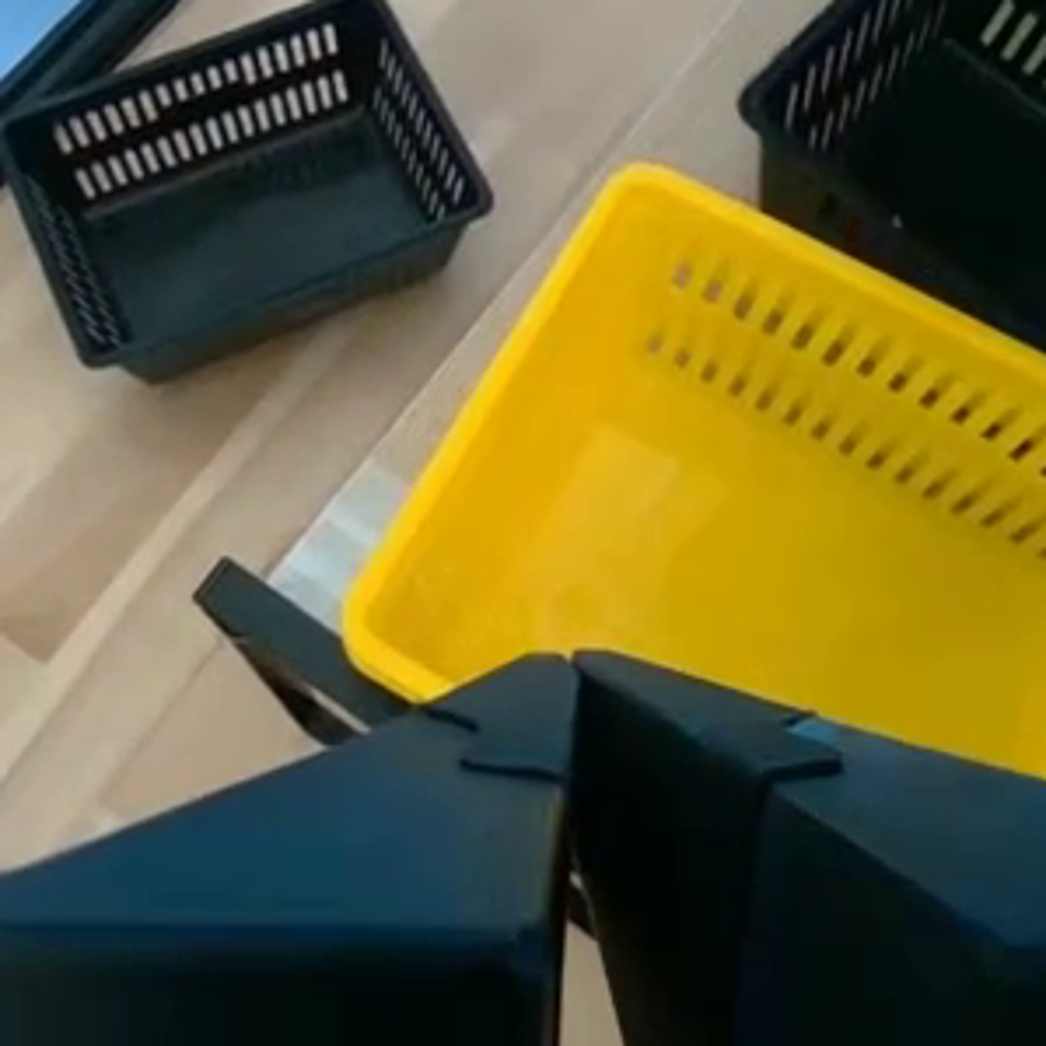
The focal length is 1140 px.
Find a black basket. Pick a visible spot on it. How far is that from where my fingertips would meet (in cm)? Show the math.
Where the fingertips would meet: pixel (569, 718), depth ≈ 11.0 cm
Black basket: pixel (250, 187), depth ≈ 47.0 cm
Ahead = object depth − fingertip depth = 47.0 − 11.0 = 36.0 cm
Right of the fingertips ≈ -9.9 cm
Down from the fingertips ≈ -15.7 cm
Distance = √(ahead² + right² + down²) = √(36.0² + (-9.9)² + (-15.7)²) = 40.5 cm
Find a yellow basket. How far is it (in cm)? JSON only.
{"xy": [778, 488], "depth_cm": 26.0}
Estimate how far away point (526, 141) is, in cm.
48.2
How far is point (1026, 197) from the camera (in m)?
0.297
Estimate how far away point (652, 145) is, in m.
0.305
